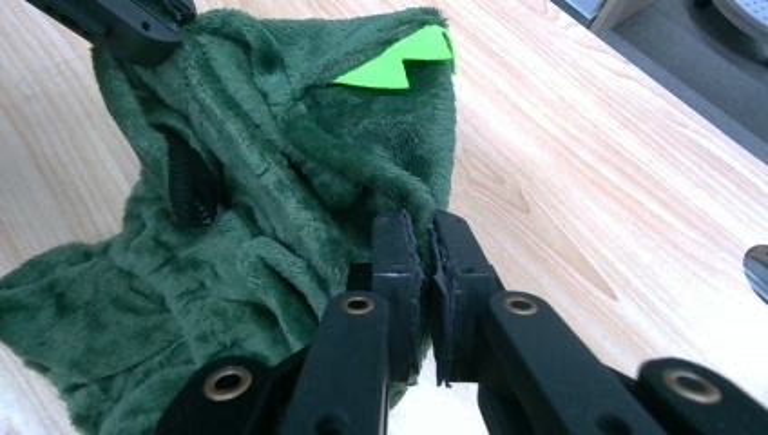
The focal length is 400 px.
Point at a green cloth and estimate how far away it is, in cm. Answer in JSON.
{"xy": [136, 305], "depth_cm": 17.6}
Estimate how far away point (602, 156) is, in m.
0.282
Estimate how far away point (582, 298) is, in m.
0.231
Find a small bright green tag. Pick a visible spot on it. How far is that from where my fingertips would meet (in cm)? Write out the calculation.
Where the fingertips would meet: at (414, 240), depth ≈ 11.2 cm
Small bright green tag: at (424, 46), depth ≈ 11.4 cm
Ahead = object depth - fingertip depth = 11.4 - 11.2 = 0.2 cm
Right of the fingertips ≈ 0.3 cm
Down from the fingertips ≈ -5.6 cm
Distance = sqrt(ahead^2 + right^2 + down^2) = sqrt(0.2^2 + 0.3^2 + (-5.6)^2) = 5.6 cm
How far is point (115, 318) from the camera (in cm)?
17.2
